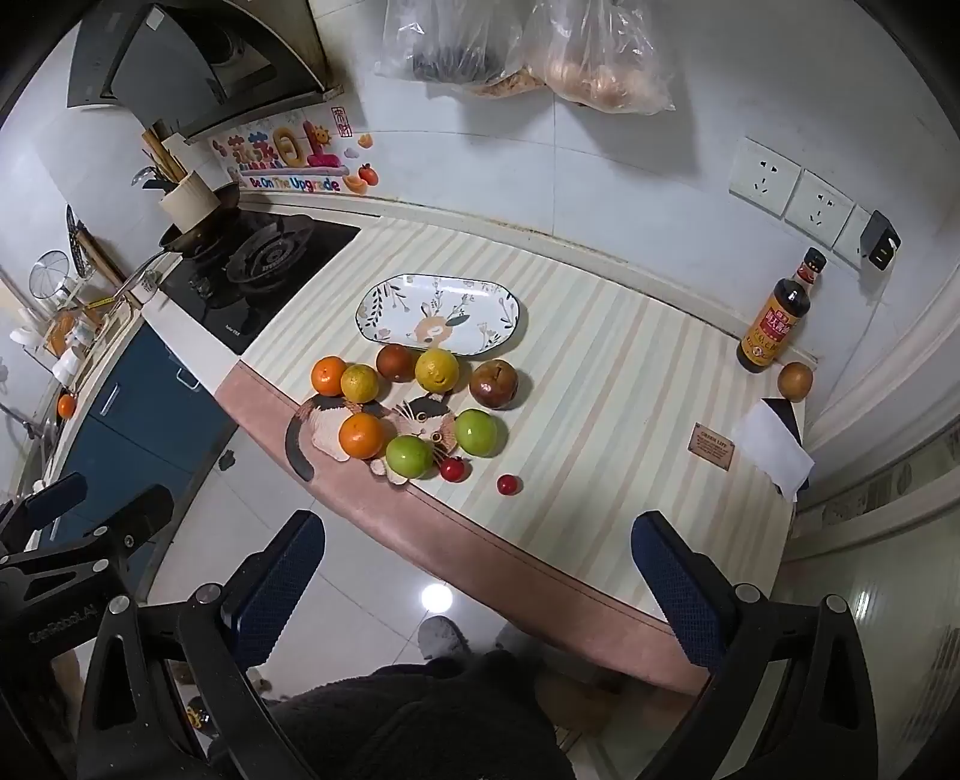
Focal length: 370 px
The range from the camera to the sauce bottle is 36.6 cm.
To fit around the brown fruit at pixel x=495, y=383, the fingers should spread 6.5 cm.
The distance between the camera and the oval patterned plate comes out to 59.3 cm.
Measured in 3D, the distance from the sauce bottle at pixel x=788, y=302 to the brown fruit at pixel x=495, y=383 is 44.1 cm.
